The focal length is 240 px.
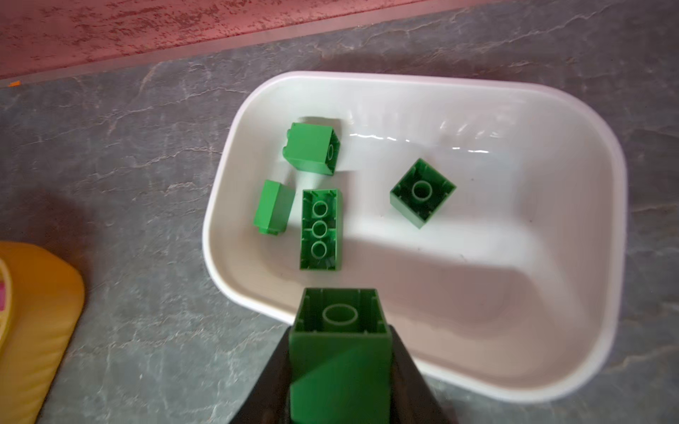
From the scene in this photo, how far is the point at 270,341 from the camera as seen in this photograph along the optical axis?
8.47 inches

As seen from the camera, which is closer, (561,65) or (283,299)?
(283,299)

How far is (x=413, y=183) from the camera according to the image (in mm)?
175

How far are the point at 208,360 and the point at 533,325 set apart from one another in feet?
0.87

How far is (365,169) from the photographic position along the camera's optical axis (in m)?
0.22

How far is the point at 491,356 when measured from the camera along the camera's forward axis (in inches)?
5.77

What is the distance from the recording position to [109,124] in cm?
32.0

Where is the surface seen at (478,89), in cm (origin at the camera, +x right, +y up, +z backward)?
(8.9, 6.8, -14.7)

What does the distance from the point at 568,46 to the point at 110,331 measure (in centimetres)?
51.3

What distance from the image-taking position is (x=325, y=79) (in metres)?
0.17

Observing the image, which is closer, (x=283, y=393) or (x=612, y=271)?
(x=283, y=393)

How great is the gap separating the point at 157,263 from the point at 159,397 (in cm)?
12.2

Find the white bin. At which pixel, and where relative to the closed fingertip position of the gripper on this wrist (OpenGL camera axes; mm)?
(551, 370), offset (110, -27, -25)

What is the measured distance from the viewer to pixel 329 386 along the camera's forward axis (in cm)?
7.5

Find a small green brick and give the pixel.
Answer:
(340,312)

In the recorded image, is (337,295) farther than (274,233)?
No

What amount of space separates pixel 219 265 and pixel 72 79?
427 millimetres

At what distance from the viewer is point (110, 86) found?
1.093 feet

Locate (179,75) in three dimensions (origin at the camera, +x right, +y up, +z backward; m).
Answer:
(-0.200, 0.157, -0.306)
